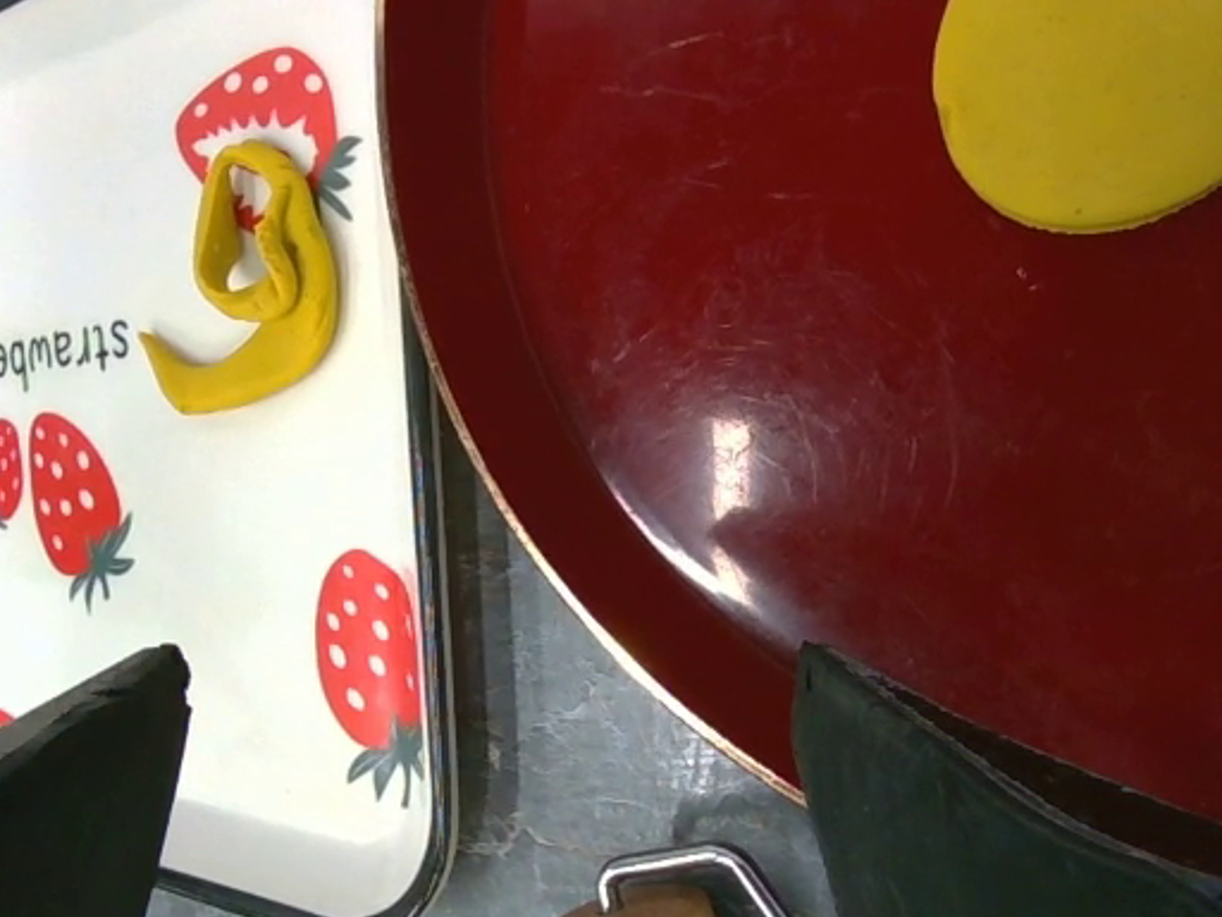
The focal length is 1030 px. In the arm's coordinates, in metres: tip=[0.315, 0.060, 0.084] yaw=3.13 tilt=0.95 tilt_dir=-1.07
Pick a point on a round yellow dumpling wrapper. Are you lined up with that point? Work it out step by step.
Round yellow dumpling wrapper: at (1122, 77)
Spot straight below the gripper: (679, 608)
Offset right in the picture ≈ 0.072 m
Offset up in the picture ≈ 0.087 m
Picture right, in the arm's axes = (cos(yaw), sin(yaw)) = (cos(3.13), sin(3.13)) = (-1.000, 0.012)
Picture up, in the arm's axes = (-sin(yaw), cos(yaw)) = (-0.012, -1.000)
Move = offset right * picture right + offset up * picture up = 0.072 * (-1.000, 0.012) + 0.087 * (-0.012, -1.000) = (-0.073, -0.086) m
Target = tip + move = (0.315, 0.060) + (-0.073, -0.086) = (0.242, -0.026) m
Distance to move = sqrt((-0.073)^2 + (-0.086)^2) = 0.113 m
Lined up (within 0.02 m)? 0.113 >= 0.02, so no
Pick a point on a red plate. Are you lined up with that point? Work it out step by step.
Red plate: at (1087, 471)
Spot straight below the gripper: (679, 608)
Offset right in the picture ≈ 0.069 m
Offset up in the picture ≈ 0.028 m
Picture right, in the arm's axes = (cos(yaw), sin(yaw)) = (cos(3.13), sin(3.13)) = (-1.000, 0.012)
Picture up, in the arm's axes = (-sin(yaw), cos(yaw)) = (-0.012, -1.000)
Move = offset right * picture right + offset up * picture up = 0.069 * (-1.000, 0.012) + 0.028 * (-0.012, -1.000) = (-0.069, -0.027) m
Target = tip + move = (0.315, 0.060) + (-0.069, -0.027) = (0.246, 0.033) m
Distance to move = sqrt((-0.069)^2 + (-0.027)^2) = 0.074 m
Lined up (within 0.02 m)? 0.074 >= 0.02, so no
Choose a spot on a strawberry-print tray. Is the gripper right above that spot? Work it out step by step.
Strawberry-print tray: at (34, 526)
Spot straight below the gripper: (679, 608)
Offset right in the picture ≈ -0.236 m
Offset up in the picture ≈ 0.005 m
Picture right, in the arm's axes = (cos(yaw), sin(yaw)) = (cos(3.13), sin(3.13)) = (-1.000, 0.012)
Picture up, in the arm's axes = (-sin(yaw), cos(yaw)) = (-0.012, -1.000)
Move = offset right * picture right + offset up * picture up = -0.236 * (-1.000, 0.012) + 0.005 * (-0.012, -1.000) = (0.236, -0.008) m
Target = tip + move = (0.315, 0.060) + (0.236, -0.008) = (0.551, 0.052) m
Distance to move = sqrt(0.236^2 + (-0.008)^2) = 0.236 m
Lined up (within 0.02 m)? 0.236 >= 0.02, so no
